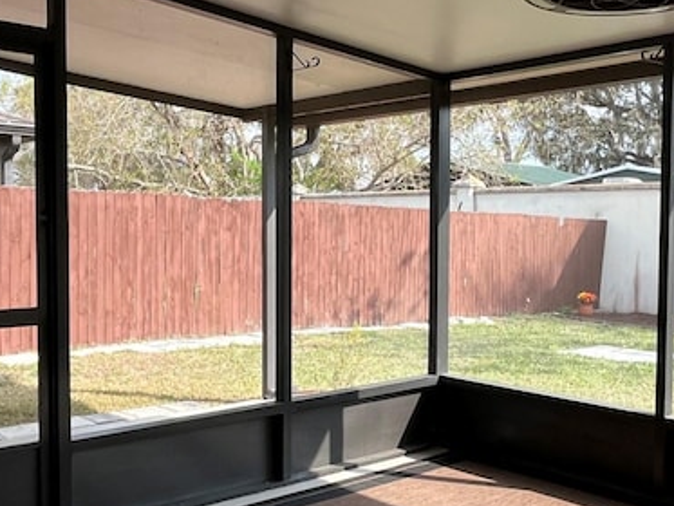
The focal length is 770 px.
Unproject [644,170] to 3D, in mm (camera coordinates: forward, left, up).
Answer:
(9478, -3872, 1035)

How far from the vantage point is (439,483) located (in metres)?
4.01

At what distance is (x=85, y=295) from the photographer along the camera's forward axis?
4633mm

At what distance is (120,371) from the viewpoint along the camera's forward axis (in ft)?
15.5

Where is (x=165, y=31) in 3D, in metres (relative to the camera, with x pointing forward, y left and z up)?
(3.85, 0.84, 1.09)

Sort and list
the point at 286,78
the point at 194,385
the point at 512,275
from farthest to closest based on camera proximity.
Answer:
the point at 512,275 → the point at 194,385 → the point at 286,78

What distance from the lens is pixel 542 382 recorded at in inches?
263

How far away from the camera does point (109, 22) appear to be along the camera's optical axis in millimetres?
3684

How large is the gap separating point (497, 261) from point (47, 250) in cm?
567

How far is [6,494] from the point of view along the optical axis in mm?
3070

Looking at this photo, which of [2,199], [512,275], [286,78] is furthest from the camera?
[512,275]

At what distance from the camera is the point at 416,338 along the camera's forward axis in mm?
5395

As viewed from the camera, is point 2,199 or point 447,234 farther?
point 447,234

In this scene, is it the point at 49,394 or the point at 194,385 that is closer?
the point at 49,394

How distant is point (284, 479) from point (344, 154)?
5734mm

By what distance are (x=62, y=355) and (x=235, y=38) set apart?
1.85 meters

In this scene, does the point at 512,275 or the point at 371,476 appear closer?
the point at 371,476

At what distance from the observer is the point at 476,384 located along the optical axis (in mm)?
4590

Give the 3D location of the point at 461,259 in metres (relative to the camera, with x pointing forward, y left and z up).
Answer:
(7.52, -1.24, -0.06)

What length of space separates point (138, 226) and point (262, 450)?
1.91 metres

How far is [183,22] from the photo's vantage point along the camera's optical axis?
148 inches

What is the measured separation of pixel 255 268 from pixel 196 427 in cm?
179

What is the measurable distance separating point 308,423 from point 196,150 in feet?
10.4
